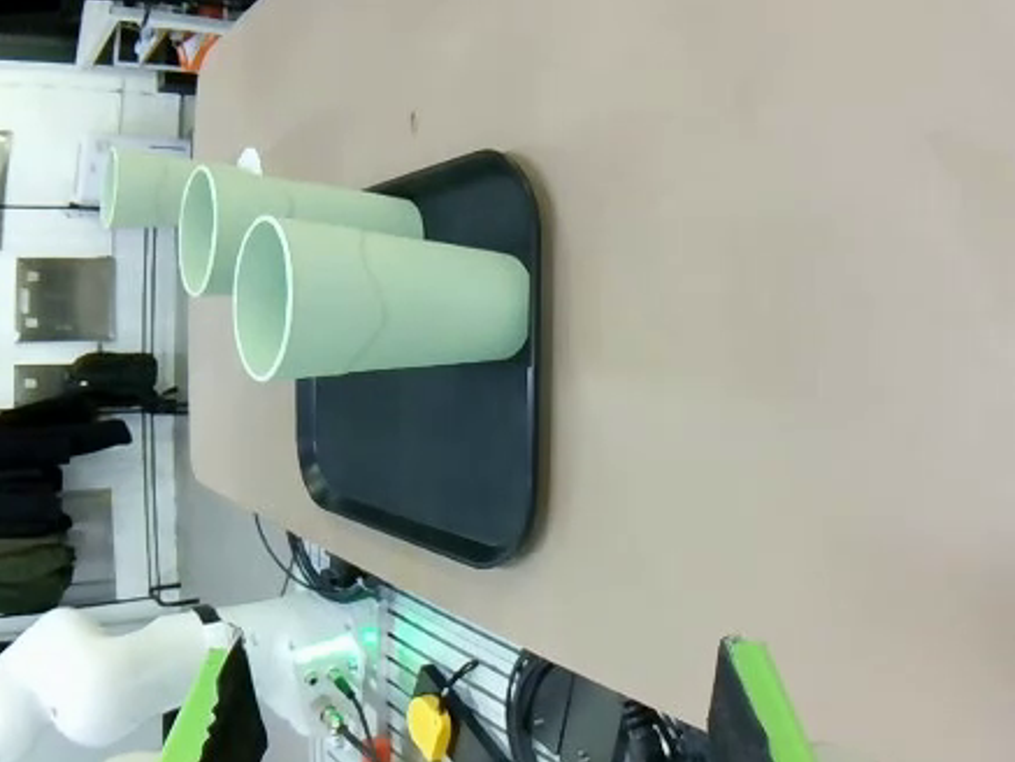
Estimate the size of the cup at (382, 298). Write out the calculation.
Physical size: about 16.9 cm
Opposite edges: (235, 298), (528, 298)
Size in the image = 528 - 235 = 293 px
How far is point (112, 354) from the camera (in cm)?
388.3
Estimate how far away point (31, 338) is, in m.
3.774
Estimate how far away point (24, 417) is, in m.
3.622
